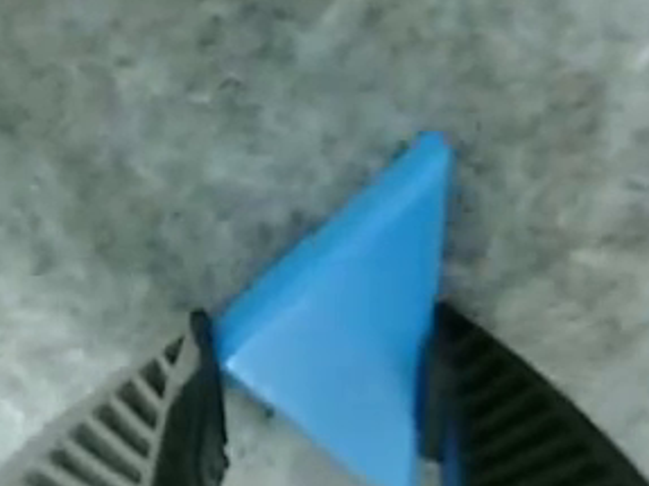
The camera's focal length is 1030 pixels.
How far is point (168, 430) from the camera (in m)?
0.103
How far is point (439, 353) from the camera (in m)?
0.114
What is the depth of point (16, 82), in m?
0.109
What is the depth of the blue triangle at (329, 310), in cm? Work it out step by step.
True size ≈ 2.3 cm
Edge pixels: (234, 300), (432, 322)
Size in the image = √((432 - 234)² + (322 - 300)²) = 199 px
Depth = focal length × true size / size in the image = 1030 × 2.3 / 199 = 11.9 cm
